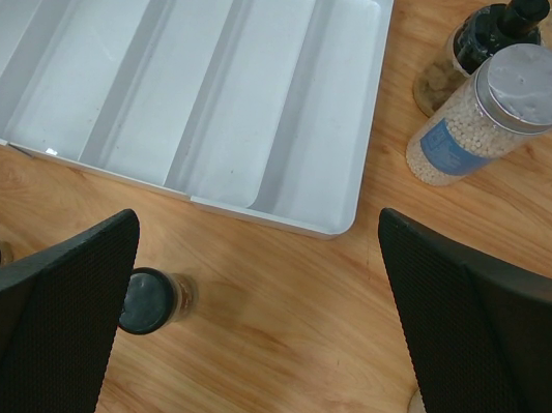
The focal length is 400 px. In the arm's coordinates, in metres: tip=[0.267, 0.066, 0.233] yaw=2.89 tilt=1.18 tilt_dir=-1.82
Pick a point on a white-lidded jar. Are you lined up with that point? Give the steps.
White-lidded jar: at (522, 90)
Where the gripper would land, going straight down: (258, 266)
Gap right in the image ≈ 0.160 m
Gap up in the image ≈ 0.092 m
Image right, in the arm's axes = (cos(yaw), sin(yaw)) = (cos(2.89), sin(2.89)) = (-0.969, 0.249)
Image up, in the arm's axes = (-sin(yaw), cos(yaw)) = (-0.249, -0.969)
Move = gap right · image right + gap up · image up = 0.160 · (-0.969, 0.249) + 0.092 · (-0.249, -0.969) = (-0.178, -0.049) m
New position = tip + move = (0.267, 0.066) + (-0.178, -0.049) = (0.089, 0.017) m
Distance to move = √((-0.178)² + (-0.049)²) = 0.185 m
Lined up (within 0.02 m)? 0.185 ≥ 0.02, so no
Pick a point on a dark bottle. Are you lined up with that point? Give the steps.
Dark bottle: at (497, 27)
Where the gripper would land, going straight down: (258, 266)
Gap right in the image ≈ 0.174 m
Gap up in the image ≈ 0.160 m
Image right, in the arm's axes = (cos(yaw), sin(yaw)) = (cos(2.89), sin(2.89)) = (-0.969, 0.249)
Image up, in the arm's axes = (-sin(yaw), cos(yaw)) = (-0.249, -0.969)
Move = gap right · image right + gap up · image up = 0.174 · (-0.969, 0.249) + 0.160 · (-0.249, -0.969) = (-0.208, -0.112) m
New position = tip + move = (0.267, 0.066) + (-0.208, -0.112) = (0.059, -0.046) m
Distance to move = √((-0.208)² + (-0.112)²) = 0.236 m
Lined up (within 0.02 m)? 0.236 ≥ 0.02, so no
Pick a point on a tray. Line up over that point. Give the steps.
Tray: at (200, 69)
Where the gripper would land, going straight down: (258, 266)
Gap right in the image ≈ -0.060 m
Gap up in the image ≈ 0.194 m
Image right, in the arm's axes = (cos(yaw), sin(yaw)) = (cos(2.89), sin(2.89)) = (-0.969, 0.249)
Image up, in the arm's axes = (-sin(yaw), cos(yaw)) = (-0.249, -0.969)
Move = gap right · image right + gap up · image up = -0.060 · (-0.969, 0.249) + 0.194 · (-0.249, -0.969) = (0.010, -0.203) m
New position = tip + move = (0.267, 0.066) + (0.010, -0.203) = (0.277, -0.137) m
Distance to move = √(0.010² + (-0.203)²) = 0.203 m
Lined up already (within 0.02 m)? 0.203 ≥ 0.02, so no
